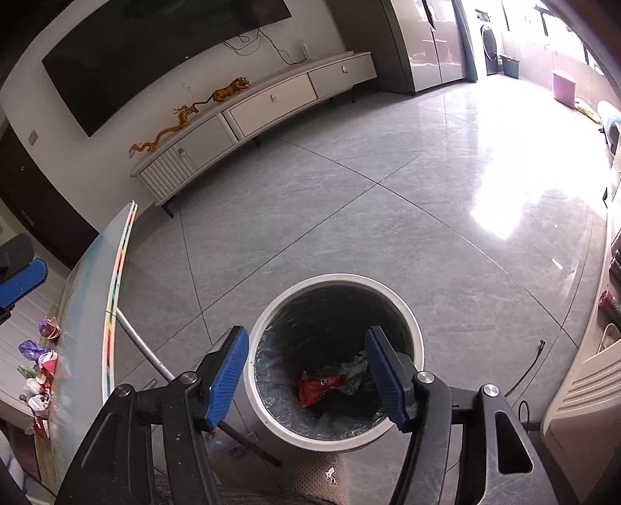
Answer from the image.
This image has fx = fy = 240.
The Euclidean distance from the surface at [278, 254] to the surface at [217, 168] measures 42 inches.
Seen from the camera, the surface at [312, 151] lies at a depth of 45 inches.
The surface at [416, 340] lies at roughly 10 inches from the camera.
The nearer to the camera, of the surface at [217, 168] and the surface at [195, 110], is the surface at [195, 110].
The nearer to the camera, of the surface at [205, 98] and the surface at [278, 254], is the surface at [278, 254].
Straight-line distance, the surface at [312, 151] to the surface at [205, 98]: 33 inches.
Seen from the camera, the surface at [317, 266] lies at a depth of 28 inches.
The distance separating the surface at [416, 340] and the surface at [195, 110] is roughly 64 inches.
